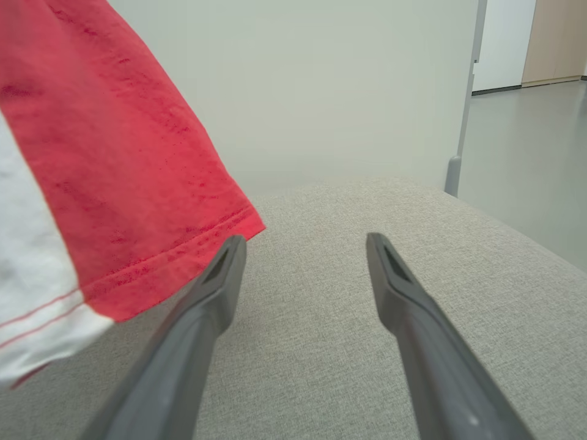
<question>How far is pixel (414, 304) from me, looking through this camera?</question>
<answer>0.078 m</answer>
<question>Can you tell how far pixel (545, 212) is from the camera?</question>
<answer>1.299 m</answer>
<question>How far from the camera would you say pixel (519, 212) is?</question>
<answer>1.318 m</answer>
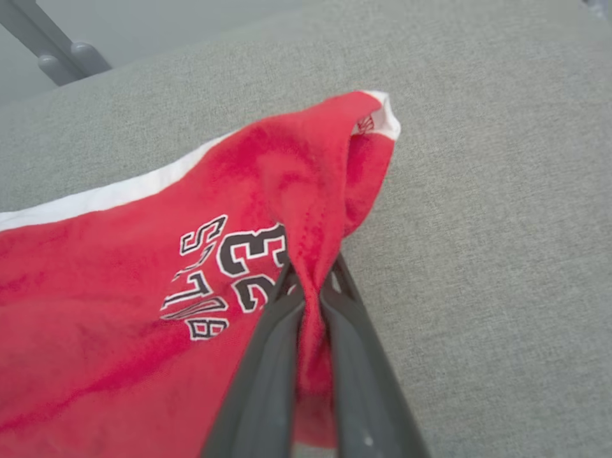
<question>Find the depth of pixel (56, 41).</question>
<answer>0.511 m</answer>
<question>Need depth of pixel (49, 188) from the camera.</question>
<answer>0.223 m</answer>
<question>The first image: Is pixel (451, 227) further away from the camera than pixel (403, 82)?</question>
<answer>no</answer>
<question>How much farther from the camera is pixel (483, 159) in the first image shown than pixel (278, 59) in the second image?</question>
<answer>1.578 m</answer>
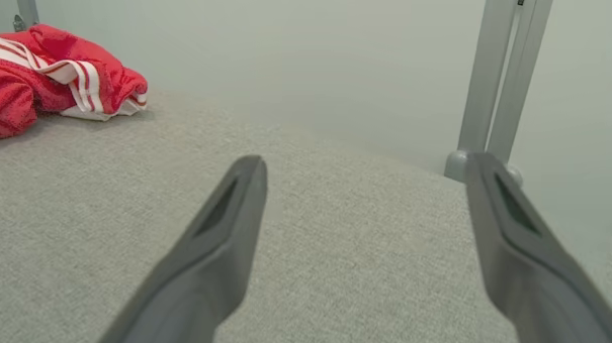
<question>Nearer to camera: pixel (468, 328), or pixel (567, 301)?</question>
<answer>pixel (567, 301)</answer>
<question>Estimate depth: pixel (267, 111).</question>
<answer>0.871 m</answer>
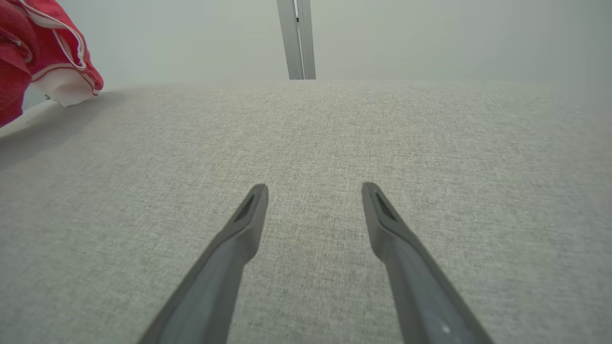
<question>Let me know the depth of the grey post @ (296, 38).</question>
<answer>0.565 m</answer>
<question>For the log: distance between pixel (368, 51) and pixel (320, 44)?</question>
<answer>0.112 m</answer>
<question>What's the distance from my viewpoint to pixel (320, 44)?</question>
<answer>0.560 m</answer>
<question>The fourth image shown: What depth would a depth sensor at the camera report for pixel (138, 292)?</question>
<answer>0.112 m</answer>
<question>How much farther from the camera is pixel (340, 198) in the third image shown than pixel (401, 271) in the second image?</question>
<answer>0.181 m</answer>
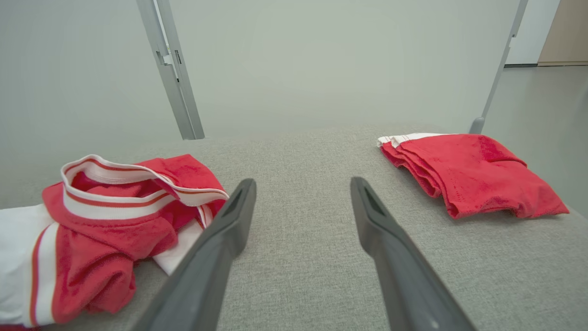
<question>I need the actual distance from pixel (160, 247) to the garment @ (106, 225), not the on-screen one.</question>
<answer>0.052 m</answer>
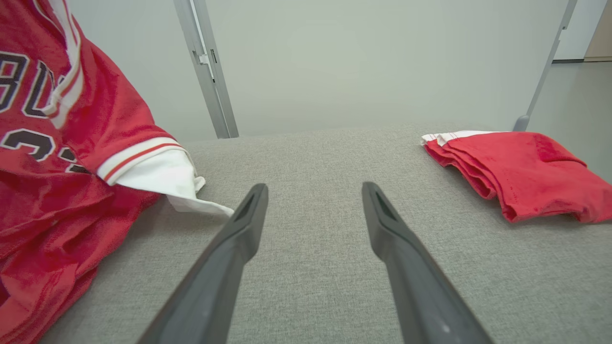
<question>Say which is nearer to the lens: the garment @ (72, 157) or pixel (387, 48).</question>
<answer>the garment @ (72, 157)</answer>
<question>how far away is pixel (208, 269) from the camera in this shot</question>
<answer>0.065 m</answer>
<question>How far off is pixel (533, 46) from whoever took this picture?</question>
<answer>0.653 m</answer>
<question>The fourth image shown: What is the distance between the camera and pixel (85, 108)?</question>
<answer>0.305 m</answer>
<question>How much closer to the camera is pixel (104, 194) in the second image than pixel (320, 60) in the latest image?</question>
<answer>0.449 m</answer>
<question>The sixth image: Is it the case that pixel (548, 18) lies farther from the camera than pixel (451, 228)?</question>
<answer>yes</answer>
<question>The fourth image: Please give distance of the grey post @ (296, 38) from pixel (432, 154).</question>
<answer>0.521 m</answer>
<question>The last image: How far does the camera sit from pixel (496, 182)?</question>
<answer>0.232 m</answer>
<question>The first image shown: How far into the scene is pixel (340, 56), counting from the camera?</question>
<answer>0.719 m</answer>
